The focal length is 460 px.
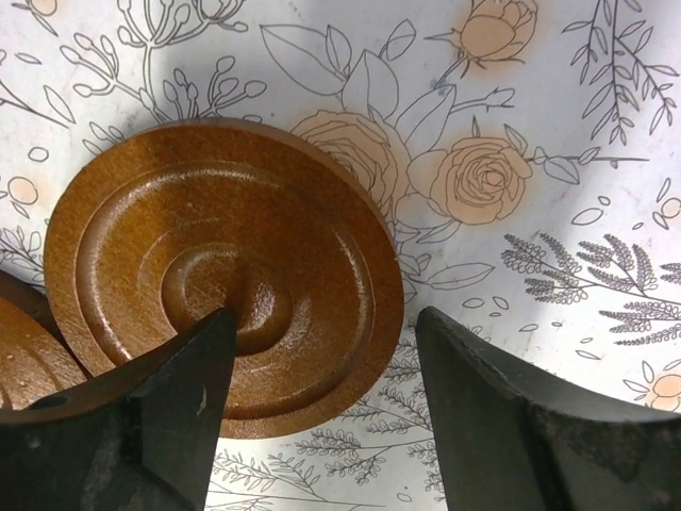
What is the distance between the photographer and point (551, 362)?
0.159 m

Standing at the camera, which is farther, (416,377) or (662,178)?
(416,377)

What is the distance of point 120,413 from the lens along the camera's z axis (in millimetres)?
69

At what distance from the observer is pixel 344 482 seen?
0.186 metres

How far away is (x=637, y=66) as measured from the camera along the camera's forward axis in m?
0.120

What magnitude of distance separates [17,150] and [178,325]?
7.0 cm

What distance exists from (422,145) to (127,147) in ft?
0.263

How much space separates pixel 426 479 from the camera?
184 millimetres

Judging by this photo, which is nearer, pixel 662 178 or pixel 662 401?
pixel 662 178

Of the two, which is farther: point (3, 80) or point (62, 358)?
point (62, 358)

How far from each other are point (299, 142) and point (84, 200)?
0.206 ft

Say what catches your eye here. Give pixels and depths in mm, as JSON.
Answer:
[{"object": "cloth", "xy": [564, 128], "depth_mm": 127}, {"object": "end coaster", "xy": [192, 234], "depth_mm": 133}]

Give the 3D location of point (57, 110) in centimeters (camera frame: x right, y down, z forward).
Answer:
(-8.0, -4.1, 12.7)

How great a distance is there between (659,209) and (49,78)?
0.581ft

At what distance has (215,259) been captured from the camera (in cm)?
13.7

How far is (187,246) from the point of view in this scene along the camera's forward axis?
0.135m

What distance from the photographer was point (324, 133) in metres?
0.129

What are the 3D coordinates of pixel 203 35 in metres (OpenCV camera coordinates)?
(-0.036, -0.057, 0.119)
